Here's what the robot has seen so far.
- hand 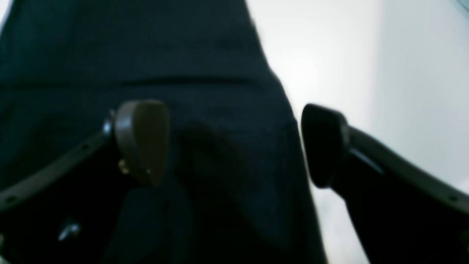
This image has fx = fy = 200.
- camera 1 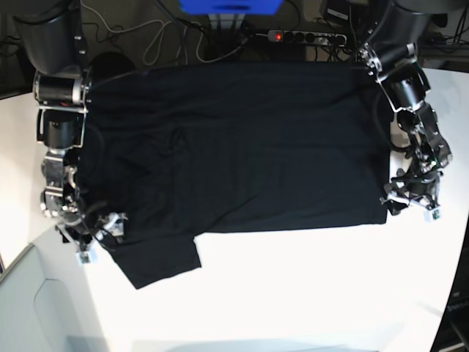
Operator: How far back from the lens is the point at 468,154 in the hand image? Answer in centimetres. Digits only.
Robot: 16.8
